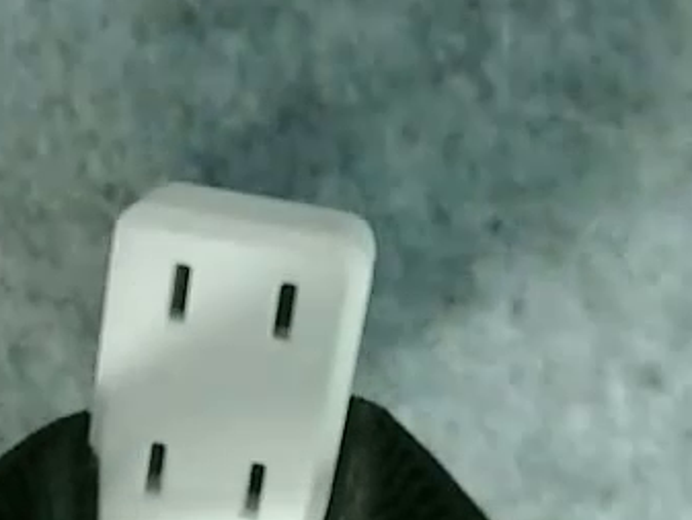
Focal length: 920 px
Depth to the point at (567, 214), please.
Answer:
about 5.2 in
distance from camera to the socket block at (231, 346)?
Answer:
about 4.1 in
The point at (567, 214) from the socket block at (231, 346), distance?
Answer:
about 2.1 in
camera to the point at (682, 229) distance pls
Answer:
about 5.4 in
does the camera sit more than 10 in from the point at (144, 155)
Answer:
no
How far does the point at (144, 155) sit from the point at (549, 428)?
Answer:
about 2.9 in
Checking: how far is the point at (549, 428) from my camera right now?
Answer:
about 5.6 in
